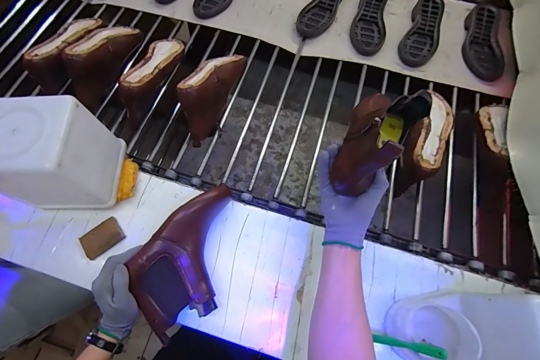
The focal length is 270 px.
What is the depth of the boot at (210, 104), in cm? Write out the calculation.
Endpoints: (236, 54), (193, 147)
Actual size ≈ 23.4 cm
Size in pixels = √((236 - 193)² + (147 - 54)²) = 102 px
Distance = focal length · actual size / size in pixels = 270 · 23.4 / 102 = 61.9 cm
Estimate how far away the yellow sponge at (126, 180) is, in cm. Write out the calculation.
Endpoints: (128, 158), (119, 202)
Actual size ≈ 8.9 cm
Size in pixels = √((128 - 119)² + (202 - 158)²) = 45 px
Distance = focal length · actual size / size in pixels = 270 · 8.9 / 45 = 53.4 cm
